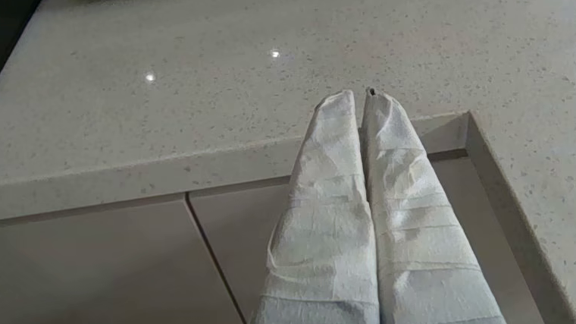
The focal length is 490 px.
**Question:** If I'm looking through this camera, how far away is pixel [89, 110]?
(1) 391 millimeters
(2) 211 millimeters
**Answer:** (1)

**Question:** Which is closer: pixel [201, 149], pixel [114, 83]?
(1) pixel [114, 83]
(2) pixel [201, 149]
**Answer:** (2)

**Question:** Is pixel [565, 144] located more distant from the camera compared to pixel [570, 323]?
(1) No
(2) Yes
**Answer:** (2)

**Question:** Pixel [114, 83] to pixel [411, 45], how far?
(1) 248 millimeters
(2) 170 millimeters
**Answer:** (1)

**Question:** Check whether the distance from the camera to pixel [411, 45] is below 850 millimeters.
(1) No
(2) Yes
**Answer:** (2)

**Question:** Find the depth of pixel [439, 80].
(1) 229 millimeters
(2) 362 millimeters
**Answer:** (2)

